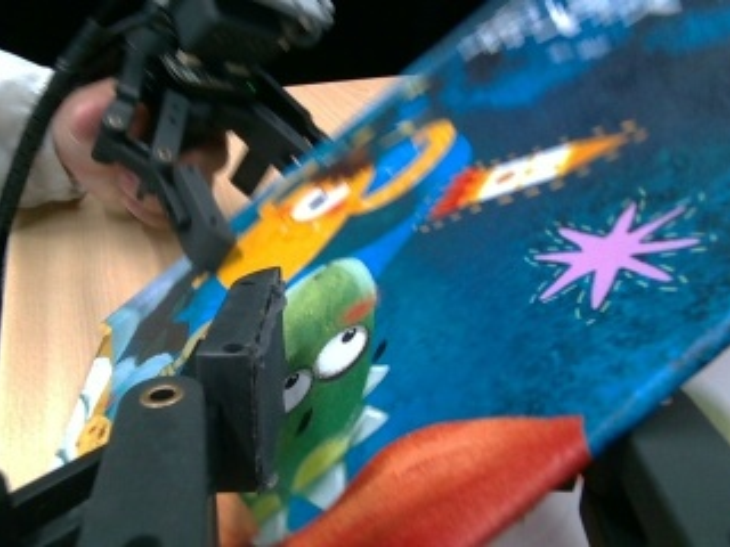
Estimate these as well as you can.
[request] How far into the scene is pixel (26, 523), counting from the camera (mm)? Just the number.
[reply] 60
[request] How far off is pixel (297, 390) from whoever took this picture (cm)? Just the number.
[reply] 10.9
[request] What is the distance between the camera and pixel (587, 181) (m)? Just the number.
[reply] 0.096
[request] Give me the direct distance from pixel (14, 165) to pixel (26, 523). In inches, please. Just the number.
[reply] 11.1
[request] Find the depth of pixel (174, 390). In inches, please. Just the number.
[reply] 2.8
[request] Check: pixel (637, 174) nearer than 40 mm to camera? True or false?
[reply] False.
